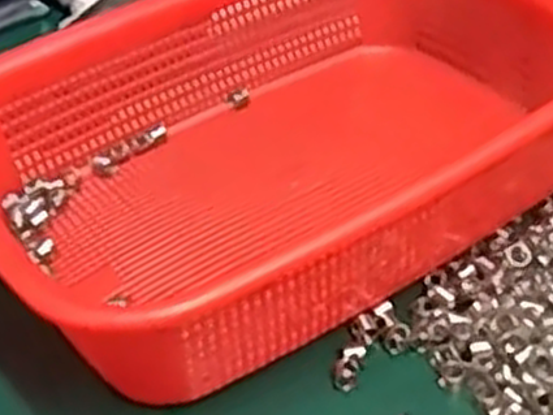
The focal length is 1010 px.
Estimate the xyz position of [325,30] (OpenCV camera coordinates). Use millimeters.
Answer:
(28, -101, 573)

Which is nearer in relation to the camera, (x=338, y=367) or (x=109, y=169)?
(x=338, y=367)

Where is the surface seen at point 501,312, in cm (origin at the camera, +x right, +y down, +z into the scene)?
(9.2, 4.3, 40.8)

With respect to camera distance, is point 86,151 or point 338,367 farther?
point 86,151

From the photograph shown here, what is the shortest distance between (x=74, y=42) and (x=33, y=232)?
9.6 centimetres

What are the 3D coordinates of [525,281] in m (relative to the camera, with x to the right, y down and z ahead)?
(0.104, 0.031, 0.416)

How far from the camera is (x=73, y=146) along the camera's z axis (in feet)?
1.699

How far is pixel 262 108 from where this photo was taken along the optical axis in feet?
1.835

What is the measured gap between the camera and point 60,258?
0.478 m

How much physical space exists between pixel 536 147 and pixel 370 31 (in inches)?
5.93

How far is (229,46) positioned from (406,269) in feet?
0.611

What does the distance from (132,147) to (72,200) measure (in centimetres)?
4.5

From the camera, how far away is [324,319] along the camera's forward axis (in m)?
0.415

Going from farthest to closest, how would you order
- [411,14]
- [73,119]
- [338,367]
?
[411,14] → [73,119] → [338,367]

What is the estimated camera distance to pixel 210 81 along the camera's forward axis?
0.550m

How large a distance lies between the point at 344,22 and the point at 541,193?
167 millimetres

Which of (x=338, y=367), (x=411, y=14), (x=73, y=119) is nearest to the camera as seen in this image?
(x=338, y=367)

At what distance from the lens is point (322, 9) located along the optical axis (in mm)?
562

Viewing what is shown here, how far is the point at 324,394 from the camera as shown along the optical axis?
40.4cm

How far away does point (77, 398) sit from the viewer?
16.45 inches

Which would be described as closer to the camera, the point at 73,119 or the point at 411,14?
the point at 73,119

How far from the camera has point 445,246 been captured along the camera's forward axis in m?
0.441

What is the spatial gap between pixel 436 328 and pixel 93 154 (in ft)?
0.679
